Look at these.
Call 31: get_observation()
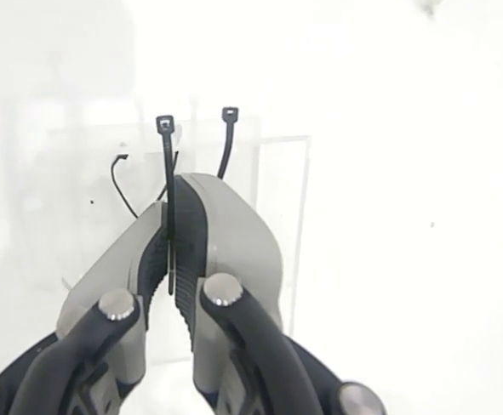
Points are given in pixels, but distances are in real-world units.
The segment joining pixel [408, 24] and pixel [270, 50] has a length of 6.0cm.
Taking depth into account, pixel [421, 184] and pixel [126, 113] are 14.7cm apart.
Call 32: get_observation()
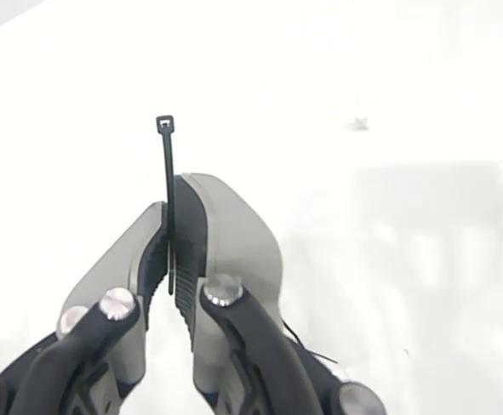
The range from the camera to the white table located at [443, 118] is 23.1cm.
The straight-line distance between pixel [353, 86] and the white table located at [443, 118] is 5.1cm.
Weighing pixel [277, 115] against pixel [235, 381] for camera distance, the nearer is pixel [235, 381].
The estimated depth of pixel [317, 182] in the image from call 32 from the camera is 26.2cm.
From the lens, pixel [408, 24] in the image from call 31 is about 17.5cm away.
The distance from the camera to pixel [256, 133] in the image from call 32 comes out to 27.7cm.
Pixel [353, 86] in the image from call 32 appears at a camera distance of 24.9cm.
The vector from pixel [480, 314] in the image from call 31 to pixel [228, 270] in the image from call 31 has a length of 21.3cm.
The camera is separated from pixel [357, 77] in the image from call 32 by 24.7cm.
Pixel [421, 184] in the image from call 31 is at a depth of 20.8cm.
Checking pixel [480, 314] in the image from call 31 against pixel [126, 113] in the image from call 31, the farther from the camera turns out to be pixel [480, 314] in the image from call 31.
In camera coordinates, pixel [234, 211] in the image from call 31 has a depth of 10.6cm.
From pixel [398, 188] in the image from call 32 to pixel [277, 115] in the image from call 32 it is 8.8cm.
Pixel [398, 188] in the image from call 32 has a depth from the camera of 24.2cm.
